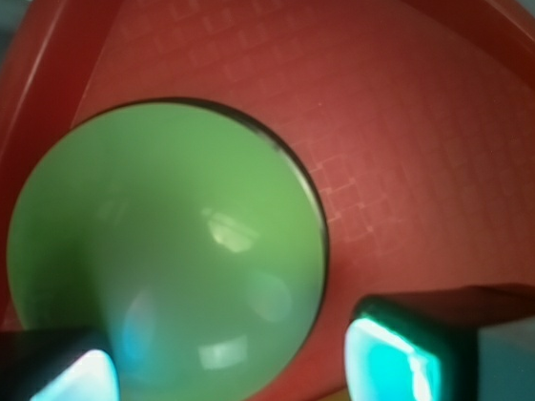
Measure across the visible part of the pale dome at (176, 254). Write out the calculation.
True size ≈ 6.7 cm
Edges: (51, 149), (295, 354)
Apparent size = √((295 - 51)² + (354 - 149)²) = 319 px
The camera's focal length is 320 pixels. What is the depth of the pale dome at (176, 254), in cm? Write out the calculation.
Distance from the camera = focal length × true size / apparent size = 320 × 6.7 / 319 = 6.7 cm
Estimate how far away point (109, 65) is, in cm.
9.1
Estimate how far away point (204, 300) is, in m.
0.07
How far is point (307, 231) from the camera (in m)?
0.07
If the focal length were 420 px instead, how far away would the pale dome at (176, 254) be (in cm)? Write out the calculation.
Distance from the camera = focal length × true size / apparent size = 420 × 6.7 / 319 = 8.8 cm
